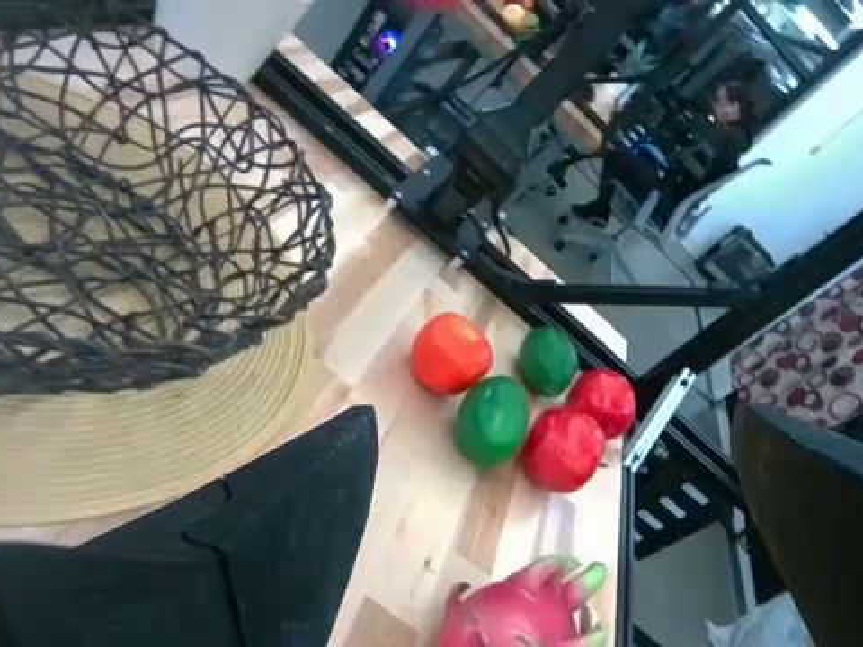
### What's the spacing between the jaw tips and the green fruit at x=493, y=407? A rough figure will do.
Approx. 16 in.

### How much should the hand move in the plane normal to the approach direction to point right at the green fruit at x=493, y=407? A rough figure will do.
Left 1 in / down 7 in.

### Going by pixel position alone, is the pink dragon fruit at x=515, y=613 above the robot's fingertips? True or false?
False.

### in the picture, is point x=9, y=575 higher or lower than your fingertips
Lower.

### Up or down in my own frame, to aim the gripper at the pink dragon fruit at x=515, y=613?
Down.

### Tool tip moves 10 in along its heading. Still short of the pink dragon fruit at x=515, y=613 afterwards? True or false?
False.

